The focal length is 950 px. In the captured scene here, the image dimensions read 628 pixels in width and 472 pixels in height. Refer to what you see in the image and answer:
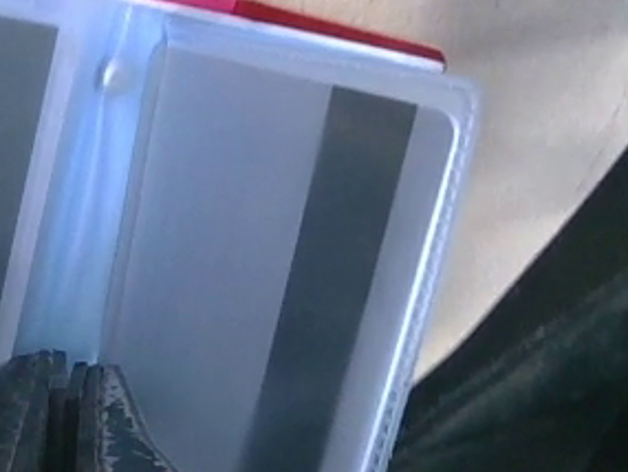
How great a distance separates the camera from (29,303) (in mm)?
132

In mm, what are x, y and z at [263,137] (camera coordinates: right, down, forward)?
(-7, -13, 126)

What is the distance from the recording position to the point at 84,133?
0.132 metres

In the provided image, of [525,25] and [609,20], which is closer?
[525,25]

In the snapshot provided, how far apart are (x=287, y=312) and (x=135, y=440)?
2.8 cm

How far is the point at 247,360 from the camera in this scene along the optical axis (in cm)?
12.6

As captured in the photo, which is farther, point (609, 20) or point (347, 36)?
point (609, 20)

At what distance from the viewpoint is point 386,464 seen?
0.401 ft

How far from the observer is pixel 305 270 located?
12.1 centimetres

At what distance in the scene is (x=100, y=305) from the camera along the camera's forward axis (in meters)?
0.142

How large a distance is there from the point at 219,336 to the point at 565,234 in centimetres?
5.1

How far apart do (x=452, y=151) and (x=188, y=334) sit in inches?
1.82

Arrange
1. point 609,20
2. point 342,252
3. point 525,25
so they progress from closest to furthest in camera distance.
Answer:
point 342,252 → point 525,25 → point 609,20

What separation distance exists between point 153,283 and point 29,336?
20 millimetres

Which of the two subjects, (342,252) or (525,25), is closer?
(342,252)

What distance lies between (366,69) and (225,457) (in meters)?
0.054

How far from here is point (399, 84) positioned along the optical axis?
0.372ft

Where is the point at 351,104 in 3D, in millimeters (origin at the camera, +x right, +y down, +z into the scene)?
(4, -16, 117)

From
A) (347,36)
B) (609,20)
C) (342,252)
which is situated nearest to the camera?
(342,252)

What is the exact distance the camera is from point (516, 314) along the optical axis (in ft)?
0.446

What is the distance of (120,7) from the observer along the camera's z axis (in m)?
0.134

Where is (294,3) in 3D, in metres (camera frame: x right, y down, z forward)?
(-0.004, -0.041, 0.170)

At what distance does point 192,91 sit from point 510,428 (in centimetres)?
6.4
